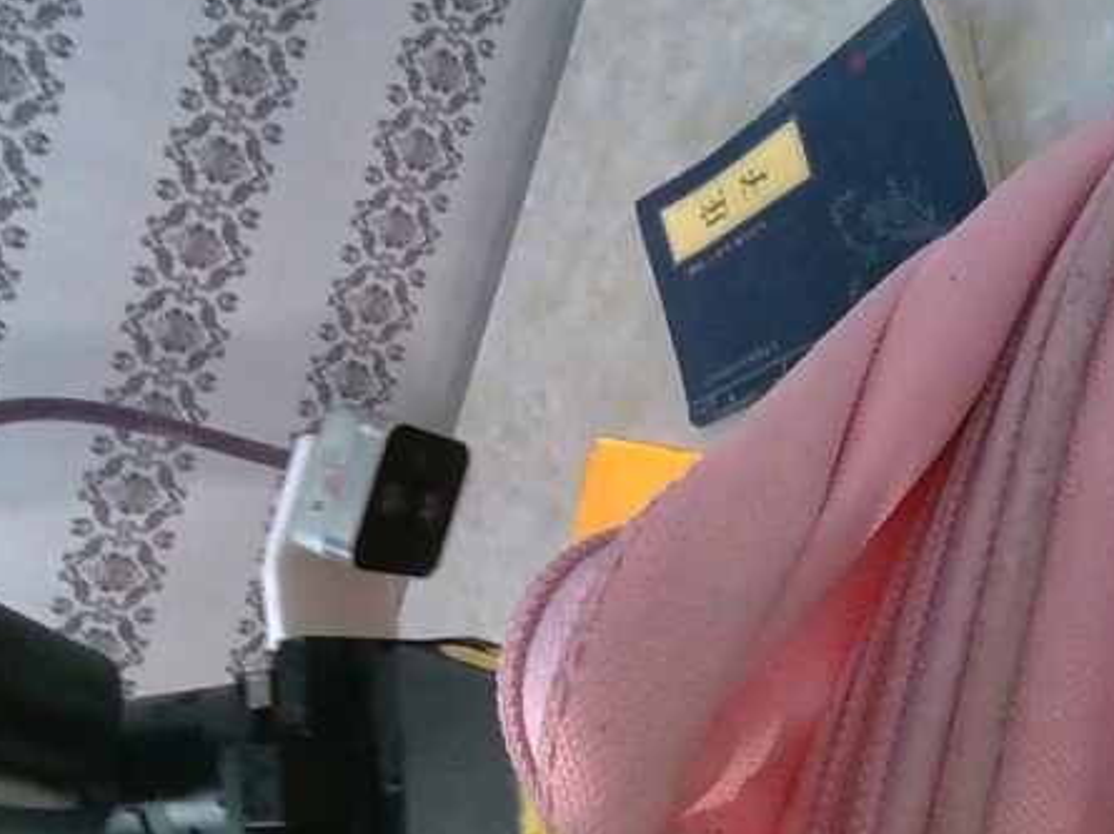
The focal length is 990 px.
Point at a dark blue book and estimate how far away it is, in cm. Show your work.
Pixel: (824, 209)
Edges: (667, 324), (962, 92)
Size in pixels = sqrt((962 - 667)^2 + (324 - 92)^2) = 375 px
Real size ≈ 18.5 cm
Depth = focal length * real size / size in pixels = 990 * 18.5 / 375 = 48.8 cm
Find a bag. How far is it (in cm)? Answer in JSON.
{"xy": [1087, 547], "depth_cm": 9.8}
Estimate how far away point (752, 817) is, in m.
0.104
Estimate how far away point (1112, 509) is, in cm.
9.8
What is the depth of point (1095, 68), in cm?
38.6
